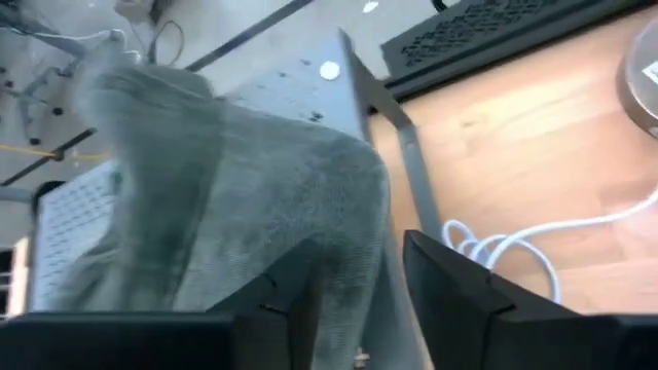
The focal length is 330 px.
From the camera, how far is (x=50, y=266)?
27.9 centimetres

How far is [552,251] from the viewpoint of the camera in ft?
0.73

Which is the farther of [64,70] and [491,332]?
[64,70]

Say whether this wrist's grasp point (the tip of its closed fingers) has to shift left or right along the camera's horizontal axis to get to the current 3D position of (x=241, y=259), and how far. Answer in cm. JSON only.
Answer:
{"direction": "left", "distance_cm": 4.3}

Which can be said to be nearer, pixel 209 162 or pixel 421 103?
pixel 209 162

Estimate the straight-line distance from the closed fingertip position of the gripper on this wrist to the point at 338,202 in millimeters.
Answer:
17

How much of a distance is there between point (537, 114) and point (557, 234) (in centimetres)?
8.8

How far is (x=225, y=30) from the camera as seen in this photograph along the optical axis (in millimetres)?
1886

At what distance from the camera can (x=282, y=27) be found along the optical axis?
169.6 centimetres

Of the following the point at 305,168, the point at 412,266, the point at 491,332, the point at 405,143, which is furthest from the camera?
the point at 405,143

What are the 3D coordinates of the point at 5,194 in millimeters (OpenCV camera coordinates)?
(-2055, 37, 2079)

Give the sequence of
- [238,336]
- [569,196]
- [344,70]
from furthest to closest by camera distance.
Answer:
[569,196], [344,70], [238,336]

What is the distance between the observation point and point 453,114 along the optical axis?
0.900ft

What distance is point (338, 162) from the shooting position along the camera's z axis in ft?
0.39

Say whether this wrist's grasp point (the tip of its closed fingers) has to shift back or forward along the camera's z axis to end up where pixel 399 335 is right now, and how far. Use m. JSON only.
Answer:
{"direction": "forward", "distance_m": 0.022}

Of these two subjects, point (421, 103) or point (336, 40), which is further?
point (421, 103)

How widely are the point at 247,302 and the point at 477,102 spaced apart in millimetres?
261

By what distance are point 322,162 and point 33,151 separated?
3.64 meters

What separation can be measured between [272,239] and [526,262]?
192 mm

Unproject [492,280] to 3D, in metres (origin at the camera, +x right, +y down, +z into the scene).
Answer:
(0.034, 0.019, 0.070)

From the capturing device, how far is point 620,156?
0.702ft

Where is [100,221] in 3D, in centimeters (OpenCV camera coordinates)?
(-17.7, 2.5, 25.2)

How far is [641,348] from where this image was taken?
0.117 ft

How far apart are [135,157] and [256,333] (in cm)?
10.4

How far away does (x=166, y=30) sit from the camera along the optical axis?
7.198ft

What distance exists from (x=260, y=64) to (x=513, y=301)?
6.025 feet

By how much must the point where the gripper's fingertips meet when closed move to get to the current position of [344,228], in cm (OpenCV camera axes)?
(-0.6, -0.5, 0.5)
